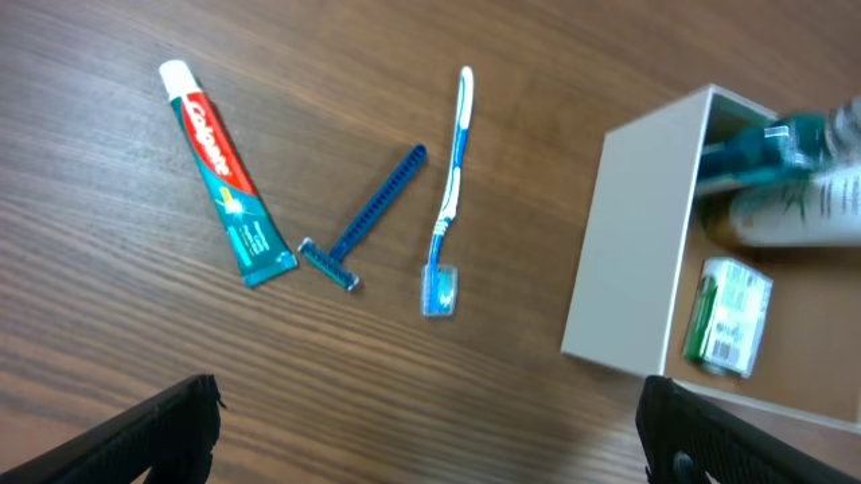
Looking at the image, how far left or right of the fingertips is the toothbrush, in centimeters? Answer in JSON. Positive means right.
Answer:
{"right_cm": 1.3}
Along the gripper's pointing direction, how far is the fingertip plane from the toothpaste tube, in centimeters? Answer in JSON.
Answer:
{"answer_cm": 18.9}
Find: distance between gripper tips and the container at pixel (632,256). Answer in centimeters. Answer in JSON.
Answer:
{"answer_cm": 23.7}
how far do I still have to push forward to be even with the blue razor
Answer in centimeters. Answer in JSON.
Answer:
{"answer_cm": 20.4}
